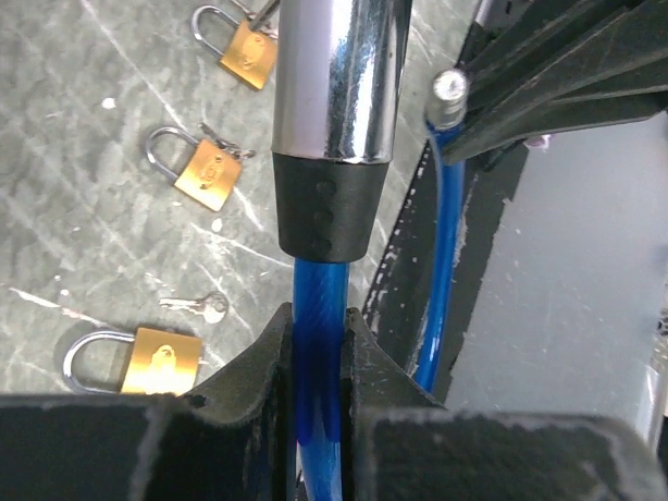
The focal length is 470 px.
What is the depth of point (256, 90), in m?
0.327
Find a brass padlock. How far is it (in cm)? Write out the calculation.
Pixel: (206, 180)
Edges: (152, 133), (234, 182)
Size in the image = √((234 - 152)² + (182 - 133)²) = 96 px
Real size ≈ 5.7 cm
Depth = focal length × real size / size in the image = 470 × 5.7 / 96 = 27.9 cm
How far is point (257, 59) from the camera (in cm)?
31.6
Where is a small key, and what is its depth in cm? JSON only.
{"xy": [212, 305], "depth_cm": 30.8}
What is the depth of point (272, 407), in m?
0.073
